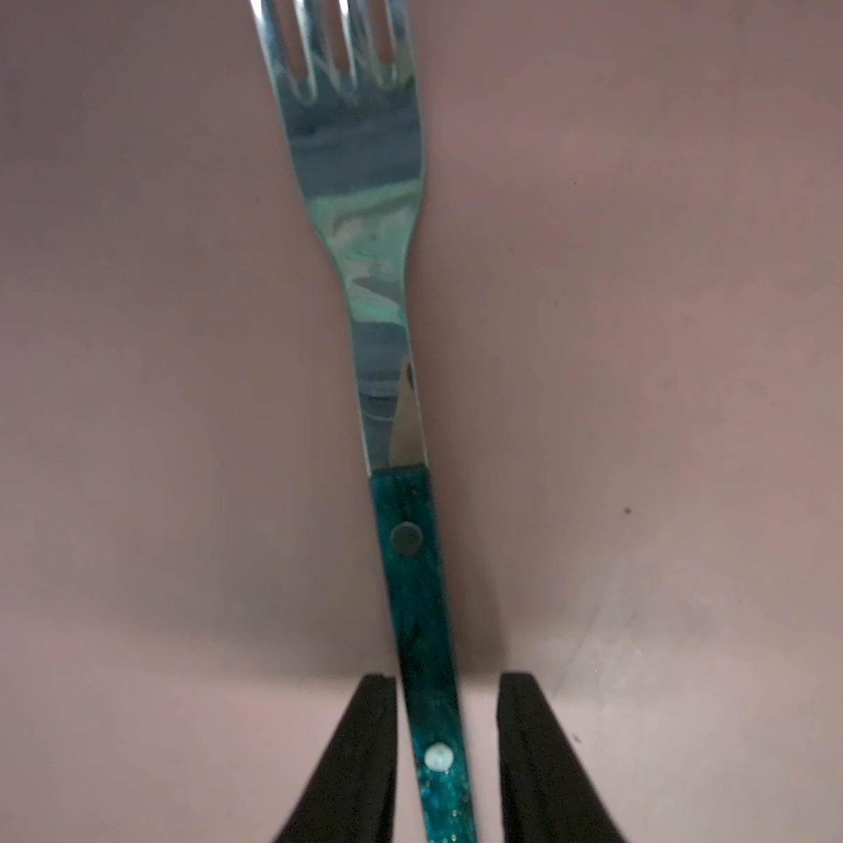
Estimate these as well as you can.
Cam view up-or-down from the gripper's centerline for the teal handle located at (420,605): up
